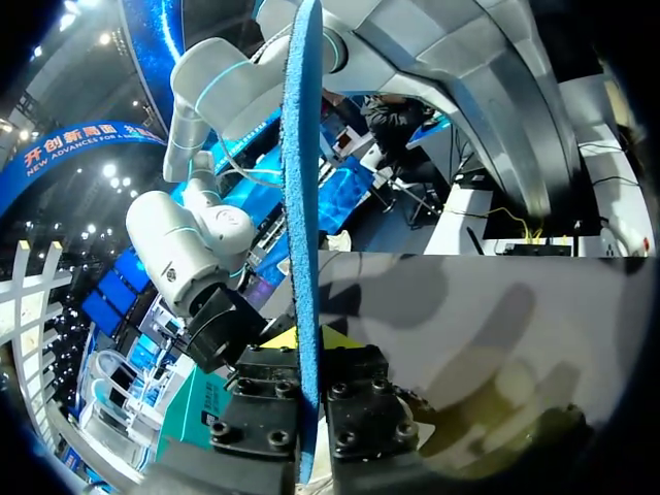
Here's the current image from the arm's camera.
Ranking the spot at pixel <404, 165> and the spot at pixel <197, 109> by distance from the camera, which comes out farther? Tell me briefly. The spot at pixel <404, 165>, by depth.
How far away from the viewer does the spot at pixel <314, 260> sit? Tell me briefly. Its depth is about 6.1 centimeters.
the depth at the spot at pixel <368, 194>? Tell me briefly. It's about 292.9 centimeters away.
